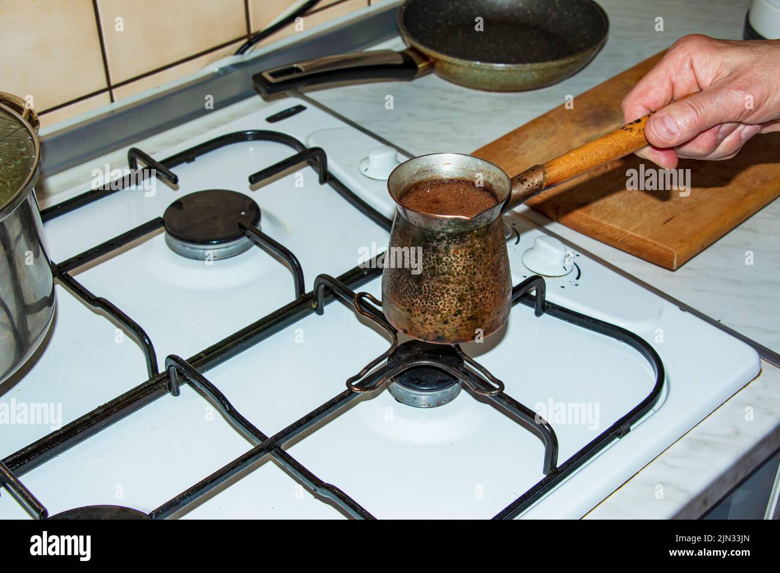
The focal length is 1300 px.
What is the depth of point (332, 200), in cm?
90.1
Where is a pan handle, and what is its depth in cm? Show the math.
Position in the image: (344, 70)
Endpoints: (252, 80), (429, 59)
Span in the image = √((429 − 252)² + (80 − 59)²) = 178 px
Real span ≈ 13.3 cm
Depth = focal length × real span / span in the image = 1300 × 13.3 / 178 = 97.1 cm
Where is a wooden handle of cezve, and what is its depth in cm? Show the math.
Position in the image: (577, 161)
Endpoints: (504, 208), (652, 113)
Span in the image = √((652 − 504)² + (208 − 113)²) = 176 px
Real span ≈ 9.8 cm
Depth = focal length × real span / span in the image = 1300 × 9.8 / 176 = 72.4 cm
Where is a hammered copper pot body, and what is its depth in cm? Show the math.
Position in the image: (447, 258)
Endpoints: (446, 342), (449, 153)
Span in the image = √((449 − 446)² + (342 − 153)²) = 189 px
Real span ≈ 10.2 cm
Depth = focal length × real span / span in the image = 1300 × 10.2 / 189 = 70.2 cm
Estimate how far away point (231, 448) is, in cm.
73.4
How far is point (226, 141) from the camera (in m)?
0.933
